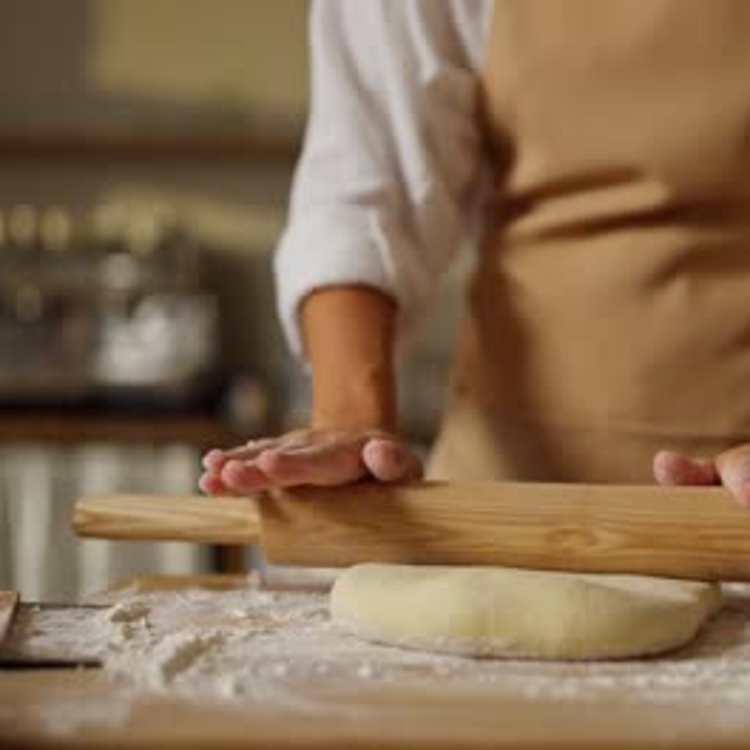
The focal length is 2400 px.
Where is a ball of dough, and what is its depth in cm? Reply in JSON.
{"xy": [521, 612], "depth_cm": 104.9}
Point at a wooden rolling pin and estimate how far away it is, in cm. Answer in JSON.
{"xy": [552, 526], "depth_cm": 115.8}
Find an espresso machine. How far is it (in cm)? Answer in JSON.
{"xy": [83, 311], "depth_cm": 342.8}
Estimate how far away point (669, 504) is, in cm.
115.6
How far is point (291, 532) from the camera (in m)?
1.189
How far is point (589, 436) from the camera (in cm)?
140.2
